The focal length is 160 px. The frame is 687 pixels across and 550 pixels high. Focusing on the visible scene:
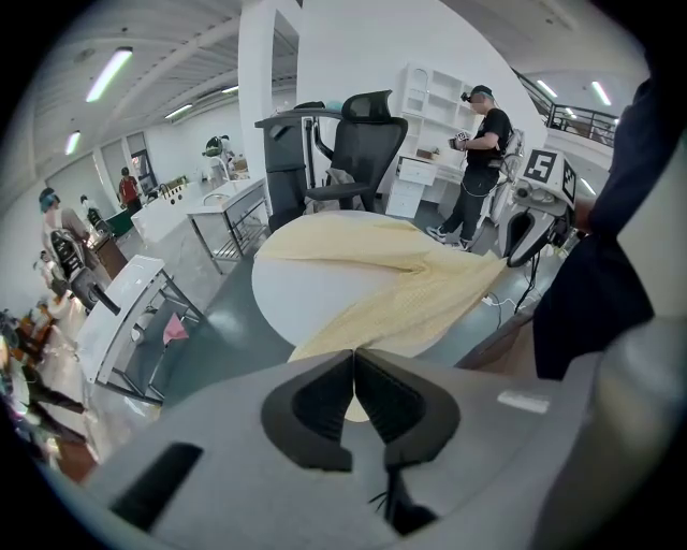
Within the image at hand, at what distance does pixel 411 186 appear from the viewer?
1.793 m

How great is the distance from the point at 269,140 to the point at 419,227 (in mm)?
1823

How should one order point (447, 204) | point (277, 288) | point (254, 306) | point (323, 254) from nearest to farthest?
point (277, 288) < point (323, 254) < point (254, 306) < point (447, 204)

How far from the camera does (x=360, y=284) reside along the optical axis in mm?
324

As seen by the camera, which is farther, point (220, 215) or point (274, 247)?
point (220, 215)

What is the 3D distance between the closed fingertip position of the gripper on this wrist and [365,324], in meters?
0.157

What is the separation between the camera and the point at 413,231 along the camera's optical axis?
0.489m

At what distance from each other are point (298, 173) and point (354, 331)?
3.494 feet

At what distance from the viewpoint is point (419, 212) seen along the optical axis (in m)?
2.250

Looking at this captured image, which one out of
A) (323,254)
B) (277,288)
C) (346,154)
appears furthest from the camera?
(346,154)

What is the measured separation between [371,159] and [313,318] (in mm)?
837

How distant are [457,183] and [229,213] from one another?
2.431 m

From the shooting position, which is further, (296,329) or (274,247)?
(274,247)

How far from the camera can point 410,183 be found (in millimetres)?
1766

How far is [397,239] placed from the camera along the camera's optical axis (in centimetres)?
43.5

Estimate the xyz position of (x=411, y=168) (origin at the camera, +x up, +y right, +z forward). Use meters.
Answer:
(1.077, 0.666, 1.489)

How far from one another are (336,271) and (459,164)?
2699 mm

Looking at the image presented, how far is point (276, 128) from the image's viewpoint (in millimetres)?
817

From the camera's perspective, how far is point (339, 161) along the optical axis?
92.0 cm

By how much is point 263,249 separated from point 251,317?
2.720ft

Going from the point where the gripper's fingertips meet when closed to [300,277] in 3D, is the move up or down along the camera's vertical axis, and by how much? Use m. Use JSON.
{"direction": "up", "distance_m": 0.038}

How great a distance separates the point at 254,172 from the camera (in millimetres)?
1410

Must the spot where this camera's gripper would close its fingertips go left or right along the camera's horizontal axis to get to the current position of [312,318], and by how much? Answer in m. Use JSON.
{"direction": "left", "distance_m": 0.068}

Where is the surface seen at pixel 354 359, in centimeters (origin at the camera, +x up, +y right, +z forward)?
(-5.9, 0.4, 9.8)

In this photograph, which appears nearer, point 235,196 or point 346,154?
point 346,154

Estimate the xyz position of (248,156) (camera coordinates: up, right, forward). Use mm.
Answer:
(1151, -1012, 1290)

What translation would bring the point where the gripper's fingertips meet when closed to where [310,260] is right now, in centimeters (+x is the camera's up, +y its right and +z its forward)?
(7.4, -9.2, 24.6)
